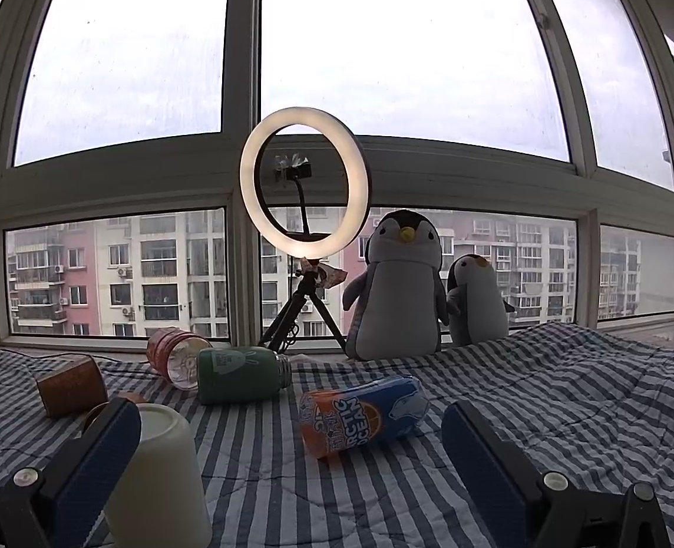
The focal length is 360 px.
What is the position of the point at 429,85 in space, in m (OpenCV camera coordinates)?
(0.242, -0.468, 0.804)

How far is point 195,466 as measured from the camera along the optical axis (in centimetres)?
18.9

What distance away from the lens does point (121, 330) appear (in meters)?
0.746

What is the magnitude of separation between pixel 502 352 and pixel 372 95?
623 millimetres

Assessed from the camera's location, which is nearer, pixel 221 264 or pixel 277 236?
pixel 277 236

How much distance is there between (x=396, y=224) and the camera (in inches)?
27.05

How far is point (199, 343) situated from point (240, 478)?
0.850 feet

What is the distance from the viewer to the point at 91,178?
646 mm

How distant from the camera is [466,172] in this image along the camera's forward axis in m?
0.750

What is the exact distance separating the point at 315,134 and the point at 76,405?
634 millimetres

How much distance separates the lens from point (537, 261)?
34.25 inches

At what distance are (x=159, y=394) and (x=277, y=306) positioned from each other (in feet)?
1.168

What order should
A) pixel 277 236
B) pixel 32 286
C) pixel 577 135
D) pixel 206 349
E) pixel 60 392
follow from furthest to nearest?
pixel 577 135 → pixel 32 286 → pixel 277 236 → pixel 206 349 → pixel 60 392

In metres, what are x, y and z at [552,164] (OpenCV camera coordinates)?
(0.603, -0.305, 0.849)

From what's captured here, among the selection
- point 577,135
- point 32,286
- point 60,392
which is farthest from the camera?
point 577,135

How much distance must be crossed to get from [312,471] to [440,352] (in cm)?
40.5

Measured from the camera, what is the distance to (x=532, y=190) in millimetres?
785

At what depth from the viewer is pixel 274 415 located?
41.7 centimetres

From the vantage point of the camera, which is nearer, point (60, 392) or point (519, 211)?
point (60, 392)

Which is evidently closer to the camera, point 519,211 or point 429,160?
point 429,160

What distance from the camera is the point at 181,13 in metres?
0.676

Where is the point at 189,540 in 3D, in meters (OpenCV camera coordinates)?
(-0.088, 0.168, 0.169)

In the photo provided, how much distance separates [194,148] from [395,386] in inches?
23.75
